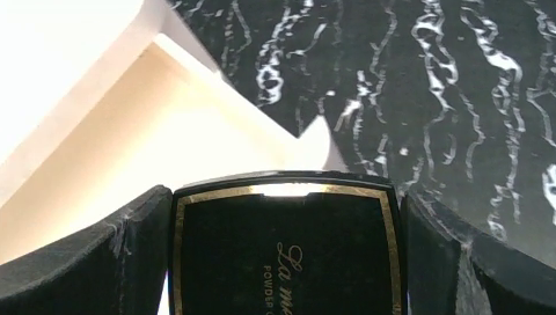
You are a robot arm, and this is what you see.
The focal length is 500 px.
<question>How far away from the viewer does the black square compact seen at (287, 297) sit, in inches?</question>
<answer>Roughly 5.0 in from the viewpoint.</answer>
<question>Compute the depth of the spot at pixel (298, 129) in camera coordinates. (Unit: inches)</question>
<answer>The camera is 18.5 in from the spot at pixel (298, 129).</answer>
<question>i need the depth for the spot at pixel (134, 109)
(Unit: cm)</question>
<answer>About 30.1 cm from the camera.</answer>
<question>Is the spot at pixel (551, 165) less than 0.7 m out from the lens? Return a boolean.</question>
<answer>True</answer>
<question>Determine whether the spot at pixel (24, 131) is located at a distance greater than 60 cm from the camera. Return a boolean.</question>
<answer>False</answer>
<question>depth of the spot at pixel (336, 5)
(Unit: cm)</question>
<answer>Estimated at 50.4 cm.</answer>
